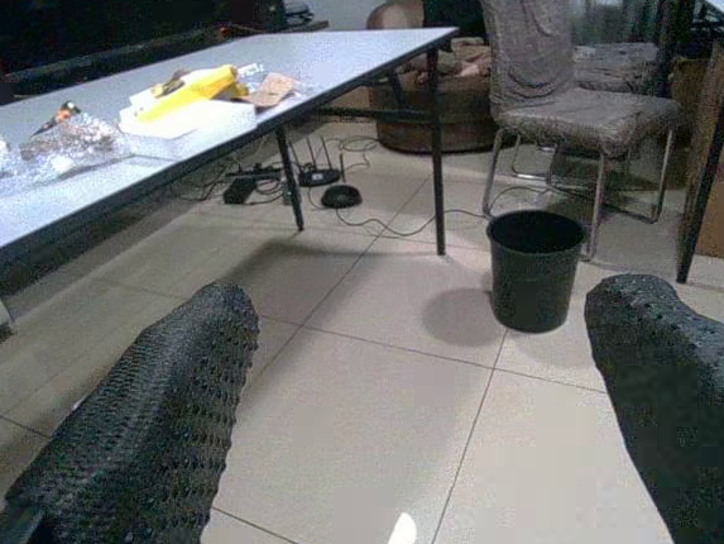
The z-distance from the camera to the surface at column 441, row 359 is 1.27 m.
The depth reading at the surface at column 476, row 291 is 1.48 m.
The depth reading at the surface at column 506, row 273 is 1.25 m.
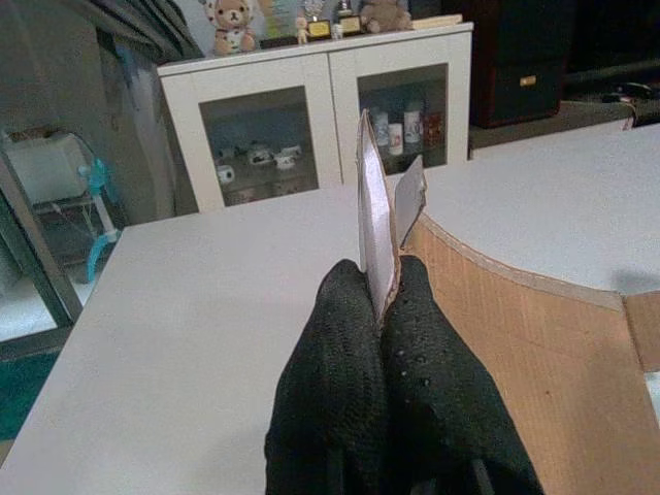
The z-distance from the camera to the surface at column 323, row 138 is 1.02 m.
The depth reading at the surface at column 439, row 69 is 1.03 m.
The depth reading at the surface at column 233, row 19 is 1.07 m.
